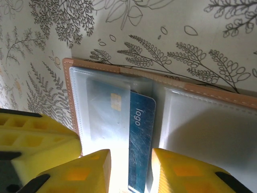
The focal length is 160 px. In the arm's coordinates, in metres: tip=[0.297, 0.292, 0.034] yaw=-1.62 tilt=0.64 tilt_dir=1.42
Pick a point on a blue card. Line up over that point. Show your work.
Blue card: at (141, 133)
Spot straight below the gripper: (143, 144)
Gap right in the image ≈ -0.001 m
Gap up in the image ≈ 0.009 m
Image right, in the arm's axes = (cos(yaw), sin(yaw)) = (cos(-1.62), sin(-1.62)) = (-0.049, -0.999)
Image up, in the arm's axes = (-sin(yaw), cos(yaw)) = (0.999, -0.049)
Move = gap right * image right + gap up * image up = -0.001 * (-0.049, -0.999) + 0.009 * (0.999, -0.049) = (0.009, 0.001) m
Goal = tip + move = (0.297, 0.292) + (0.009, 0.001) = (0.306, 0.293) m
Distance to move = sqrt(0.009^2 + 0.001^2) = 0.009 m
Lined up before the move (within 0.02 m)? 0.009 < 0.02, so yes
